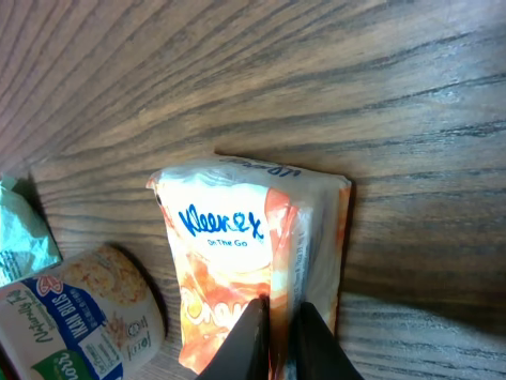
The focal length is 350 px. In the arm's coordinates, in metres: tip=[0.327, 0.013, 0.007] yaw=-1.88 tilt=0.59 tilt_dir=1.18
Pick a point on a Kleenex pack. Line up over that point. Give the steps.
Kleenex pack: pixel (244, 246)
Spot straight below the gripper: (284, 318)
Gap right in the picture ≈ -0.011 m
Gap up in the picture ≈ 0.021 m
Picture right, in the arm's axes = (cos(yaw), sin(yaw)) = (cos(-1.88), sin(-1.88)) = (-0.304, -0.953)
Picture up, in the arm's axes = (-sin(yaw), cos(yaw)) = (0.953, -0.304)
Move = gap right × picture right + gap up × picture up = -0.011 × (-0.304, -0.953) + 0.021 × (0.953, -0.304) = (0.023, 0.004) m
New position = tip + move = (0.327, 0.013) + (0.023, 0.004) = (0.350, 0.017) m
Length of the move = √(0.023² + 0.004²) = 0.023 m
Lined up before moving (within 0.02 m)? 0.023 ≥ 0.02, so no
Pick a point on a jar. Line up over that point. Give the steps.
Jar: pixel (64, 310)
Spot straight below the gripper: (284, 318)
Gap right in the picture ≈ -0.097 m
Gap up in the picture ≈ -0.031 m (measured parallel to the ground, though from here the point appears above the landing spot)
Picture right, in the arm's axes = (cos(yaw), sin(yaw)) = (cos(-1.88), sin(-1.88)) = (-0.304, -0.953)
Picture up, in the arm's axes = (-sin(yaw), cos(yaw)) = (0.953, -0.304)
Move = gap right × picture right + gap up × picture up = -0.097 × (-0.304, -0.953) + (-0.031) × (0.953, -0.304) = (0.000, 0.102) m
New position = tip + move = (0.327, 0.013) + (0.000, 0.102) = (0.327, 0.115) m
Length of the move = √(0.000² + 0.102²) = 0.102 m
Lined up before moving (within 0.02 m)? 0.102 ≥ 0.02, so no
